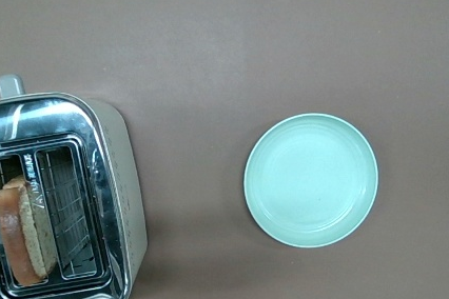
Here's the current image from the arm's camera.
<question>Sanity check: how long is the slice seen at 26,233 really?</question>
<answer>10.3 cm.</answer>
